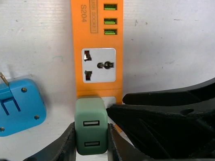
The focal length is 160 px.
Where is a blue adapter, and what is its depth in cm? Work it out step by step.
Pixel: (8, 106)
Edges: (1, 83), (17, 131)
Apparent span = √((17 − 1)² + (131 − 83)²) = 51 px
True span ≈ 5.7 cm
Distance = focal length × true span / apparent span = 160 × 5.7 / 51 = 17.9 cm
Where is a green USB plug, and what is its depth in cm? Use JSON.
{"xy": [90, 127], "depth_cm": 12.3}
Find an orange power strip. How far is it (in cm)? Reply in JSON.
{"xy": [98, 53], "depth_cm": 15.2}
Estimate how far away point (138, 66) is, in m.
0.222
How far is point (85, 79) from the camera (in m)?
0.158
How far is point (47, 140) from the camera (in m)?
0.219
